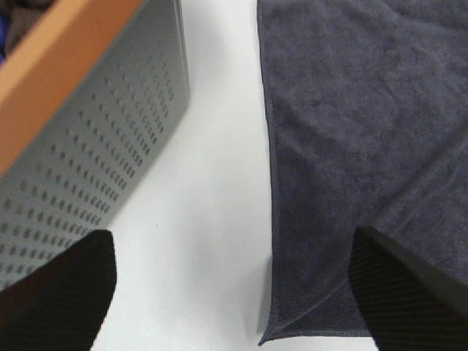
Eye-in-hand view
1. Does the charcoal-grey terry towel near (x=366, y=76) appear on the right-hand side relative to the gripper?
Yep.
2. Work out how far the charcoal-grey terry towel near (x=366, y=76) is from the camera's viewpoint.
352 millimeters.
